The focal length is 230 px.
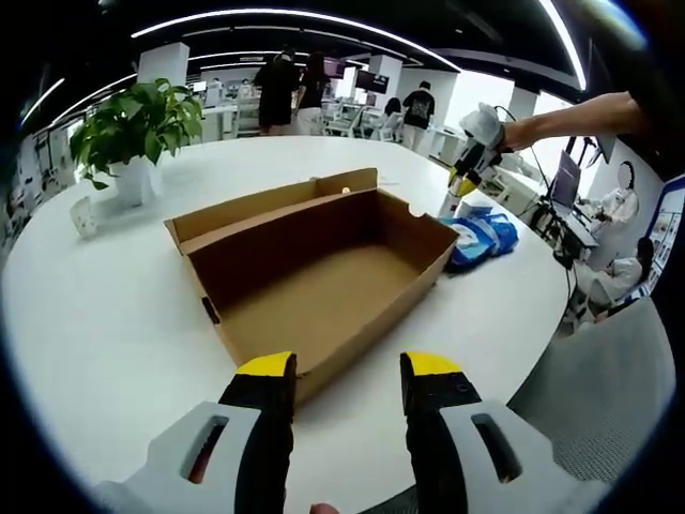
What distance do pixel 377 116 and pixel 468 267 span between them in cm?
360.3

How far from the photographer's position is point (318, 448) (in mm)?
144

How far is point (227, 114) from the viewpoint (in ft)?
7.735

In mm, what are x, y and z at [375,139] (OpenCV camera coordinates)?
(370, -1750, 3102)

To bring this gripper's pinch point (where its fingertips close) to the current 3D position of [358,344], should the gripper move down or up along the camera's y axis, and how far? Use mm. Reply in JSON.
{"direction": "down", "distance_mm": 25}

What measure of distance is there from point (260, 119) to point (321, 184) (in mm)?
2601

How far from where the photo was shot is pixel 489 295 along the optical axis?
33.5 centimetres

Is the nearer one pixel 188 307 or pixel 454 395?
pixel 454 395

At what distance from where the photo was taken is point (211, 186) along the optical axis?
18.23 inches

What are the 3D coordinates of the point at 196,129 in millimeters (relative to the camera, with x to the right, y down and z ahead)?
(-390, -319, 406)

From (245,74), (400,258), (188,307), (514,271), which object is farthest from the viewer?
(245,74)

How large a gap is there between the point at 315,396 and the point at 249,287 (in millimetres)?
155

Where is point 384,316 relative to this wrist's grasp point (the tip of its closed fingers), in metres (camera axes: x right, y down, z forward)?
(0.033, 0.003, 0.069)

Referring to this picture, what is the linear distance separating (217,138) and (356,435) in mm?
3319

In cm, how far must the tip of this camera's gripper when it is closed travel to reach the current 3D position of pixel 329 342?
11.7

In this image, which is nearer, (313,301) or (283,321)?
(283,321)

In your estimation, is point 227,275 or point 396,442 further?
point 227,275

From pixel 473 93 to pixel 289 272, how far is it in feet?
19.892

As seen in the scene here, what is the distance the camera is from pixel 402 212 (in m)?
0.322

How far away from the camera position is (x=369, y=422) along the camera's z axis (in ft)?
0.560

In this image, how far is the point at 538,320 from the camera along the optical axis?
0.983 ft

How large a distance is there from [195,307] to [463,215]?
1.798 ft

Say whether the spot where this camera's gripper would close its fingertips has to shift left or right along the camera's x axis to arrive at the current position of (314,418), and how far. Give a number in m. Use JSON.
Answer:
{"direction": "left", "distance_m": 0.031}

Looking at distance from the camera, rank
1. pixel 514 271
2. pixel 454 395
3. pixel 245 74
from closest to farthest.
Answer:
1. pixel 454 395
2. pixel 514 271
3. pixel 245 74

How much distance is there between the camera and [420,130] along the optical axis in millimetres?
3213

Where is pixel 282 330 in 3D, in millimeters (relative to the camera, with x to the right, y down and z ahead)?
(-75, 82, 231)

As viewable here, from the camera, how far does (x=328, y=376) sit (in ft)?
0.573
